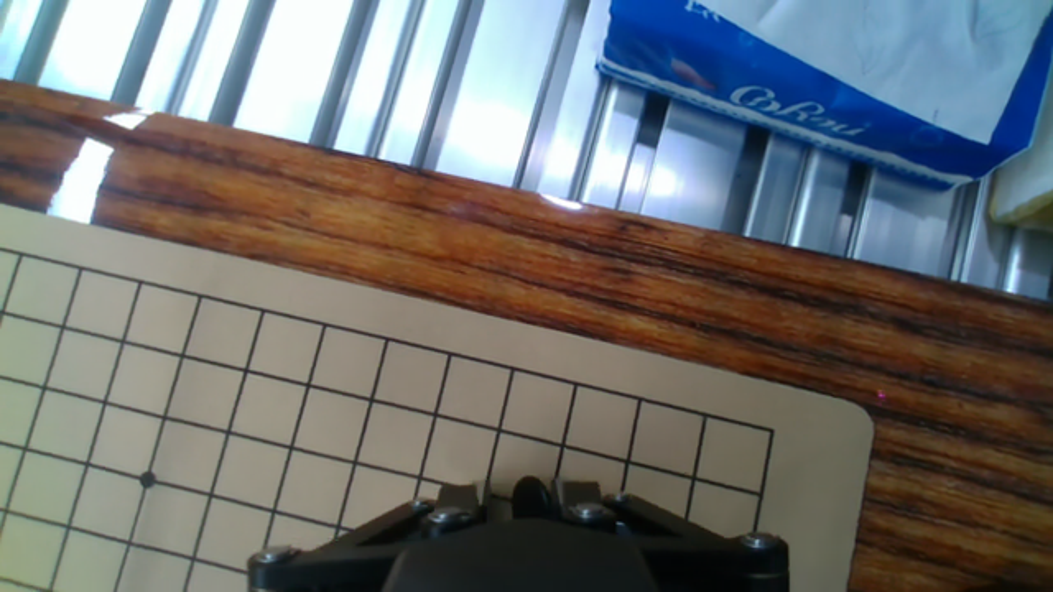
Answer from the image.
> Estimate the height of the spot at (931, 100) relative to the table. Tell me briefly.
The spot at (931, 100) is 4.5 cm above the table.
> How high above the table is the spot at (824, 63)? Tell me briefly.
Relative to the table, the height of the spot at (824, 63) is 4.6 cm.
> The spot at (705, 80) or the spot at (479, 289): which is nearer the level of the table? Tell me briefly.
Of the spot at (705, 80) and the spot at (479, 289), the spot at (479, 289) is lower.
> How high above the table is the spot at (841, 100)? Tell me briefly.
Measured up from the table, the spot at (841, 100) is at 4.2 cm.
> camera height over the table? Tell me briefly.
The camera is 27.0 cm above the table.
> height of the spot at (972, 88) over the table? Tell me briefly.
Relative to the table, the height of the spot at (972, 88) is 4.6 cm.
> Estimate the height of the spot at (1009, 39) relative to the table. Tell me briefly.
Relative to the table, the height of the spot at (1009, 39) is 4.9 cm.
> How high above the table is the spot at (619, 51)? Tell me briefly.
Relative to the table, the height of the spot at (619, 51) is 2.6 cm.
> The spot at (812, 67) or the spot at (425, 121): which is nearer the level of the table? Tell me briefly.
Of the spot at (812, 67) and the spot at (425, 121), the spot at (425, 121) is lower.
